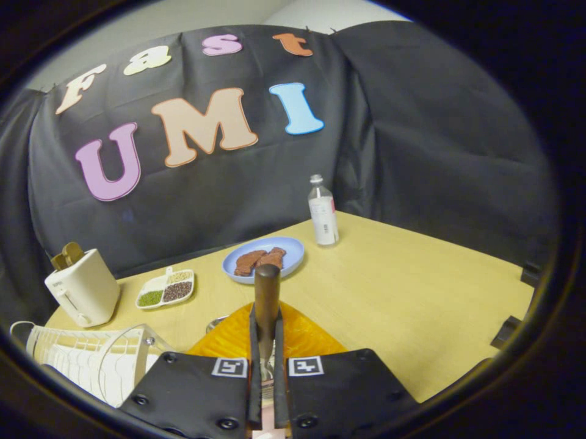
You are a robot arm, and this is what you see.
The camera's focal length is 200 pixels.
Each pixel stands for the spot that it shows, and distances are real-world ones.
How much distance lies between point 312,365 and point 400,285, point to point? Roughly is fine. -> About 30 cm.
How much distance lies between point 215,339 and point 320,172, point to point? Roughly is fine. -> About 81 cm.
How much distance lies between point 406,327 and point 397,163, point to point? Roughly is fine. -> About 88 cm.
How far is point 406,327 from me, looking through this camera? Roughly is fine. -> About 20 cm.
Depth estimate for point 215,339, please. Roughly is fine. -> About 8 cm.
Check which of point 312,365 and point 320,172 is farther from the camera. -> Point 320,172.
